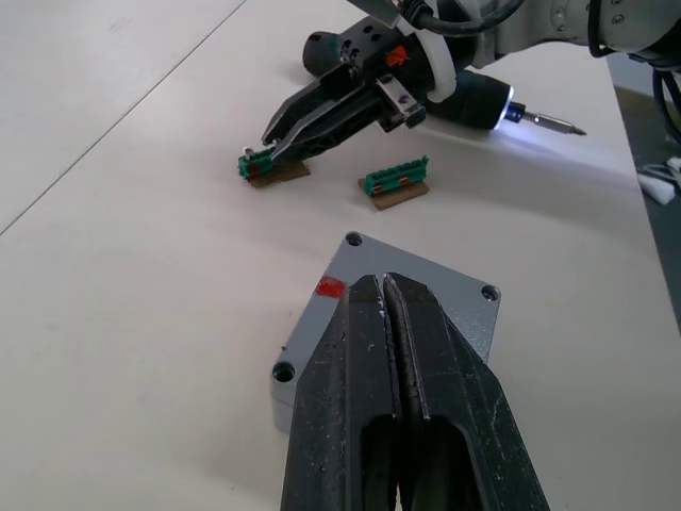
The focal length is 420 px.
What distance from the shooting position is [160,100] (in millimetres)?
303

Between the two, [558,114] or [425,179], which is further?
[558,114]

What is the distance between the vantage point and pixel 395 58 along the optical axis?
239mm

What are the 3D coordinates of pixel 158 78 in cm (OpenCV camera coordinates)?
(-14.2, -13.6, 32.0)

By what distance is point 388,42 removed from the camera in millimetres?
234

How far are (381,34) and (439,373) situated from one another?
22.9 cm

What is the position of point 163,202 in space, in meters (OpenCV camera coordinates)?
(-0.105, -0.030, 0.245)

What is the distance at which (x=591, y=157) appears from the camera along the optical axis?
32.4 centimetres

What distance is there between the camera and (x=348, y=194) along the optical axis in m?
0.266

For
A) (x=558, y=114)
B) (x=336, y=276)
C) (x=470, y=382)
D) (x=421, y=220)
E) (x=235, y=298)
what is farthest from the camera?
(x=558, y=114)

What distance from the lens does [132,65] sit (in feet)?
1.074

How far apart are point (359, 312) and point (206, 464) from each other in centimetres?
12.5

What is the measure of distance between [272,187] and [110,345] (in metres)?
0.127

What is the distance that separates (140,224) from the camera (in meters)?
0.234

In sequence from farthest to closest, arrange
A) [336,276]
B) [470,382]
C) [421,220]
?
[421,220]
[336,276]
[470,382]

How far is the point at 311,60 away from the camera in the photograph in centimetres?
32.1

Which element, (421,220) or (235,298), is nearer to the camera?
(235,298)

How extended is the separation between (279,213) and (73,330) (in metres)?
0.120

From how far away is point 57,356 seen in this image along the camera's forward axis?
0.596ft

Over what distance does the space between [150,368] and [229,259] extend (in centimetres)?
6.9

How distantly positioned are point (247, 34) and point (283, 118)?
0.158 m

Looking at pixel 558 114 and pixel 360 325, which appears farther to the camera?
pixel 558 114

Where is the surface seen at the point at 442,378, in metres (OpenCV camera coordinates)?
(0.015, 0.018, 0.062)
